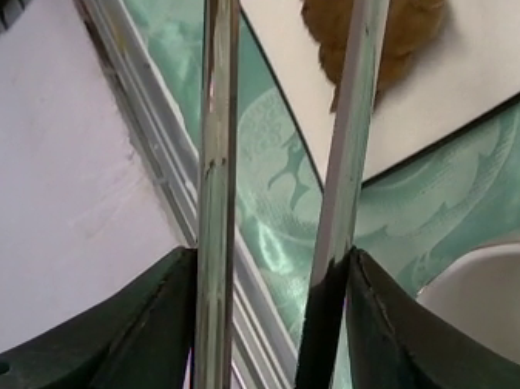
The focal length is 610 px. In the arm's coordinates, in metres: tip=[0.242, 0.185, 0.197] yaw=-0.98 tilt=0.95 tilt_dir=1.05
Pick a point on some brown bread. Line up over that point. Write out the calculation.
Brown bread: at (412, 2)
Spot straight below the gripper: (271, 263)
Error right in the picture ≈ -0.017 m (measured in the arm's xy plane; from this camera angle, the point appears right of the landing spot)
Error up in the picture ≈ 0.095 m
Picture right, in the arm's axes = (cos(yaw), sin(yaw)) = (cos(-0.98), sin(-0.98)) = (0.557, -0.830)
Picture up, in the arm's axes = (-sin(yaw), cos(yaw)) = (0.830, 0.557)
Move = error right · picture right + error up · picture up = -0.017 · (0.557, -0.830) + 0.095 · (0.830, 0.557) = (0.069, 0.067) m
New position = tip + move = (0.242, 0.185) + (0.069, 0.067) = (0.311, 0.252) m
Length of the move = √(0.069² + 0.067²) = 0.096 m
Lined up before moving (within 0.02 m)? 0.096 ≥ 0.02, so no
